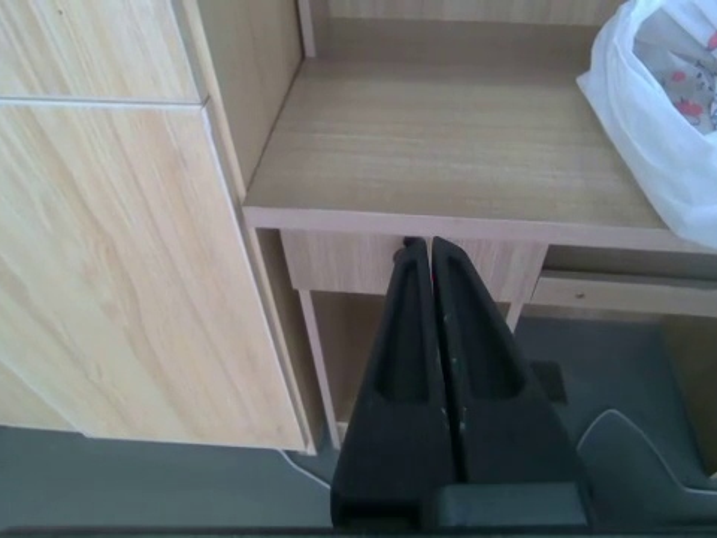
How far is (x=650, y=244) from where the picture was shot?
0.450 meters

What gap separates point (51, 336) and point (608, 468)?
977 mm

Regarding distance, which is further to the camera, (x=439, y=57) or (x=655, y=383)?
(x=655, y=383)

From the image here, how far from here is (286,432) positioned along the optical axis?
84.4 centimetres

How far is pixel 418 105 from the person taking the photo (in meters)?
0.584

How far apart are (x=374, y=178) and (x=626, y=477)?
81.8cm

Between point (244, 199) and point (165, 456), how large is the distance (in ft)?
2.209

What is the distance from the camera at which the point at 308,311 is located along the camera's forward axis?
627 millimetres

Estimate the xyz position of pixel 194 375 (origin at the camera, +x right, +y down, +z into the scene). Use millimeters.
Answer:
(-230, 152, 713)

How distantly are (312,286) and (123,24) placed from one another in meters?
0.305

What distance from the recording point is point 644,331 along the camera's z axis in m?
1.108

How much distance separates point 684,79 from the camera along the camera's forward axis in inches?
22.92

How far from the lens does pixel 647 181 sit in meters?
0.444

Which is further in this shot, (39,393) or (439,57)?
(39,393)

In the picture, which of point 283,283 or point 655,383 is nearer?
point 283,283

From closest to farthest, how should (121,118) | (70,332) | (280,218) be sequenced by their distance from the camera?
(121,118) → (280,218) → (70,332)

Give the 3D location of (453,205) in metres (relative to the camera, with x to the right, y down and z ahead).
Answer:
(0.093, -0.061, 0.470)

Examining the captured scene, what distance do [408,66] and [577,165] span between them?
264 mm

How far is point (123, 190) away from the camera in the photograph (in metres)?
0.465

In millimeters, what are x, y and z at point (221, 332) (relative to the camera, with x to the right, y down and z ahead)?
(-168, 80, 625)

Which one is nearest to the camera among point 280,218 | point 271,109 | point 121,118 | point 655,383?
point 121,118

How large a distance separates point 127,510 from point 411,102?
83.6 centimetres

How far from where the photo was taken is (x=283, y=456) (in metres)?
0.937
